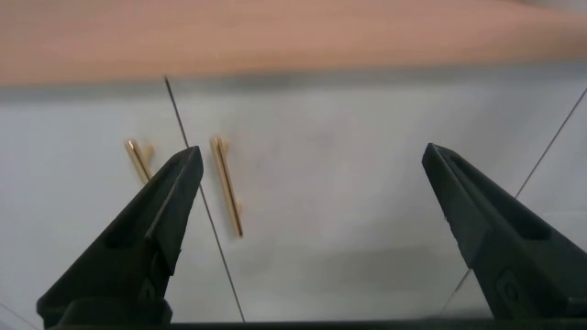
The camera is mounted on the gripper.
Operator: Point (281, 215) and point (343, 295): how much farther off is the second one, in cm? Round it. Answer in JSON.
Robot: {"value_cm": 15}
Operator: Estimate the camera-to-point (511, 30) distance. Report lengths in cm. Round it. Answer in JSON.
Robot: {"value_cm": 21}
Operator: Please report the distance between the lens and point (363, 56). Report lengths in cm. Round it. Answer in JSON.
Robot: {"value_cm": 21}
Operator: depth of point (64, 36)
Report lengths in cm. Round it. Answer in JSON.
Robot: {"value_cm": 23}
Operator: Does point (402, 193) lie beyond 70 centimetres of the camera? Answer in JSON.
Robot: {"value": false}
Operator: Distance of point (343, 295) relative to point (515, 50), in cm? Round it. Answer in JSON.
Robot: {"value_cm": 42}
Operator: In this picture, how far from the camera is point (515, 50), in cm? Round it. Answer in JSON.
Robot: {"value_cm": 21}
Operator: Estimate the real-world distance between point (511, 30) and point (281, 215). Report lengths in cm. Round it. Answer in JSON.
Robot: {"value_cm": 26}
